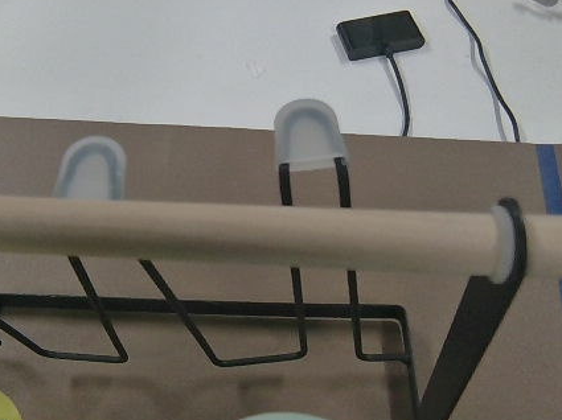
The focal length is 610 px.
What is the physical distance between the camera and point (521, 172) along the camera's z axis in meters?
0.367

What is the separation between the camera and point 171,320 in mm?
318

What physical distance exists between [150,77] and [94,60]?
0.214ft

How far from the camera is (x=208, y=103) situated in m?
0.558

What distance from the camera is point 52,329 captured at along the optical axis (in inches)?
12.42

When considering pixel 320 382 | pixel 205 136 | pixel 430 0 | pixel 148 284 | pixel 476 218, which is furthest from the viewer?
pixel 430 0

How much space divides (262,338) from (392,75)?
0.341 metres

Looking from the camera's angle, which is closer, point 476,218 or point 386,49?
point 476,218

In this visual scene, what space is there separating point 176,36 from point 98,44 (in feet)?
0.259

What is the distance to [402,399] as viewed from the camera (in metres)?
0.289

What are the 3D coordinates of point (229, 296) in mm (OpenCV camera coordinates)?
(-28, 46, 326)

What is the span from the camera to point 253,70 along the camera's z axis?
1.910 feet

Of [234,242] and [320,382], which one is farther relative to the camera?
[320,382]

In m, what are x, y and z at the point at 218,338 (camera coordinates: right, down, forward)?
(-0.032, 0.066, 0.310)

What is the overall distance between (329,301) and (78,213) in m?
0.200

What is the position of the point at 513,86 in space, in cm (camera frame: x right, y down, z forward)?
(20.6, -10.9, 55.8)

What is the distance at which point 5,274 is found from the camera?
0.338m

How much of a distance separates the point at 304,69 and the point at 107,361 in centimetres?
36.6

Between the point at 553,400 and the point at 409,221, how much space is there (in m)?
0.202

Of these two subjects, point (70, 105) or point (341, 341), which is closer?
point (341, 341)

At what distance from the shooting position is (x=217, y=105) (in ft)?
1.825

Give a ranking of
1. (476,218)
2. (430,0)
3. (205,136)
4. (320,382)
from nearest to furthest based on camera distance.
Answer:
(476,218)
(320,382)
(205,136)
(430,0)

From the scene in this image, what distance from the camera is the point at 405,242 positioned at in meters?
0.134
